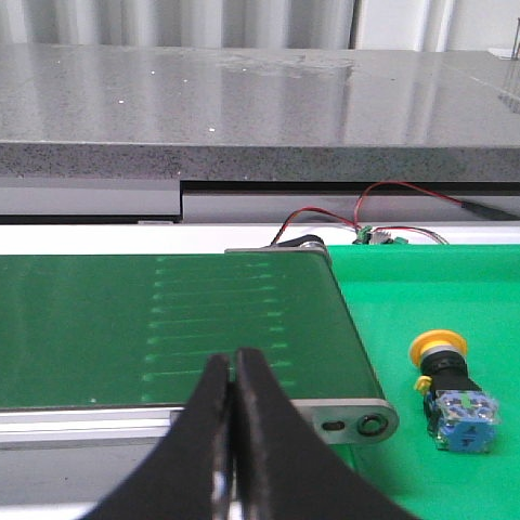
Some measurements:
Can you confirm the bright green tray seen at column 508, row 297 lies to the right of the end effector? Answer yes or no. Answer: yes
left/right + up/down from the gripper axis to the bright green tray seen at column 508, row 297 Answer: Go 228 mm to the right and 122 mm down.
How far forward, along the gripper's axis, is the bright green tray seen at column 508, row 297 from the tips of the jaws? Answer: That'd be 298 mm.
